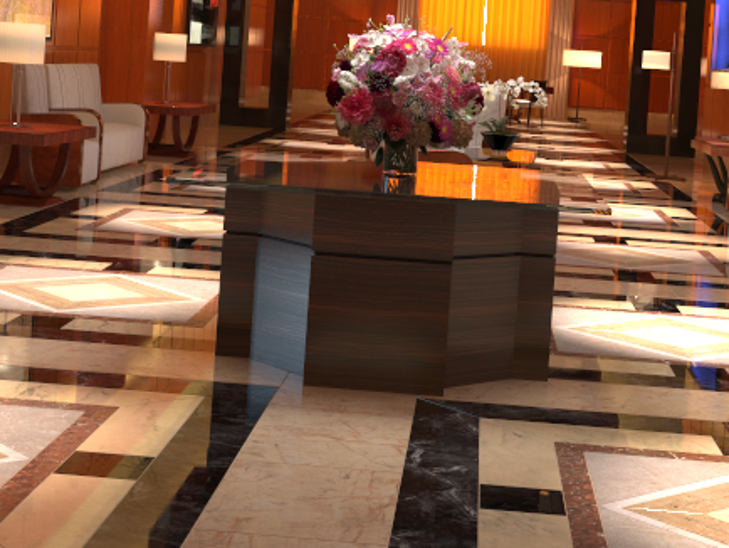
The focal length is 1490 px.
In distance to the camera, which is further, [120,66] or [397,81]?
[120,66]

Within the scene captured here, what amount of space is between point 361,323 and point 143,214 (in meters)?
5.16

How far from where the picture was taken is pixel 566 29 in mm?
32290

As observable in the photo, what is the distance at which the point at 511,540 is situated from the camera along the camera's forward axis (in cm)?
401

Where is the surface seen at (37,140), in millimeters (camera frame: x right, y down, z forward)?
(-2196, -898, 10035)

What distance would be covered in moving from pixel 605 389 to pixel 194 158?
1004 cm

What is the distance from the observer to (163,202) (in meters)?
11.2

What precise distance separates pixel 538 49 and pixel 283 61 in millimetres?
12234

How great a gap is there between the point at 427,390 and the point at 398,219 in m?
0.64

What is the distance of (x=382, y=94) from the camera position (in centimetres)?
583

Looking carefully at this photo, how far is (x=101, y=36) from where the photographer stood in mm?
16730

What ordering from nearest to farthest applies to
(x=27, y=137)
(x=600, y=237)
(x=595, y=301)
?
(x=595, y=301)
(x=27, y=137)
(x=600, y=237)

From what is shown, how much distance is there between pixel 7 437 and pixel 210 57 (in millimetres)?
17258

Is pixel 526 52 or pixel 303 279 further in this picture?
pixel 526 52

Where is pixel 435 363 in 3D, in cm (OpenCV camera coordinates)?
(26, 32, 554)

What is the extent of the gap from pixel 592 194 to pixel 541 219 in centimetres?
22

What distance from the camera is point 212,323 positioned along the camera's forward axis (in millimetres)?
6670

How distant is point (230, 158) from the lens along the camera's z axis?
637 centimetres

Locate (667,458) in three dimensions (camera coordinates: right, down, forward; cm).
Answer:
(98, 59, 491)

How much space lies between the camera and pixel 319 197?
5490mm

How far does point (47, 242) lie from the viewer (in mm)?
8783

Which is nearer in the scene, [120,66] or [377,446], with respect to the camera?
[377,446]

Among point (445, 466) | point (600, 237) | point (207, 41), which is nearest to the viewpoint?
point (445, 466)
